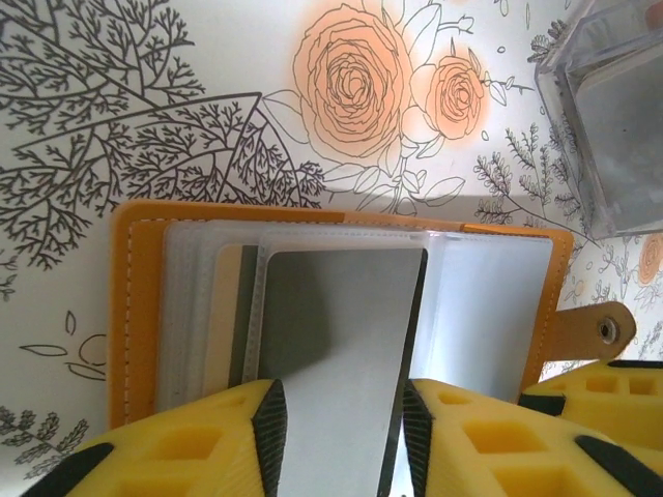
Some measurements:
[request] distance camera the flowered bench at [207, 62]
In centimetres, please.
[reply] 8.8 cm.
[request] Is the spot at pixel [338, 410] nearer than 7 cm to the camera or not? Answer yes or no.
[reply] No.
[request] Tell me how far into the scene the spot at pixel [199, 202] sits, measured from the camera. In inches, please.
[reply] 3.6 in.
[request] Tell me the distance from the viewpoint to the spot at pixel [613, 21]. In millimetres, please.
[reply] 153 mm.
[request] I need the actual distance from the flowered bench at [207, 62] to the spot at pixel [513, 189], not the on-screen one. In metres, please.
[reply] 0.125 m.
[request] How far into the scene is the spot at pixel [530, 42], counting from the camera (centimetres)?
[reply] 15.0 cm.
